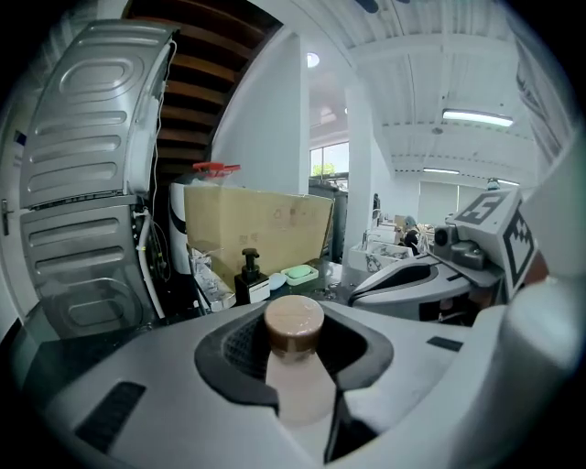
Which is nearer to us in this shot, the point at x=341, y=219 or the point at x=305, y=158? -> the point at x=305, y=158
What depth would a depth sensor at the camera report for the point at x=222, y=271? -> about 13.2 inches
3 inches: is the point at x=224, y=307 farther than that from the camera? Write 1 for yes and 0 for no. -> 1
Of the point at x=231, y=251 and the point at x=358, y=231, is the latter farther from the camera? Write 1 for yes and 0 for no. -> 1
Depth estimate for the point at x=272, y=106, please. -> about 33.4 inches
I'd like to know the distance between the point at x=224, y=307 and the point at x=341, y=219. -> about 66.0 inches
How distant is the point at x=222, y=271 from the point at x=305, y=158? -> about 31.2 inches
